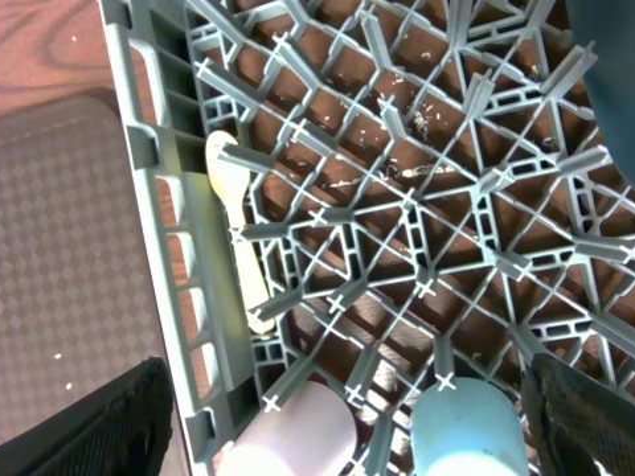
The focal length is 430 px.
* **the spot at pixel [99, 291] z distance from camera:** 0.402 meters
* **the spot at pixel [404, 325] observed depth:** 0.327 meters
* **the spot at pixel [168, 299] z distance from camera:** 0.273 meters
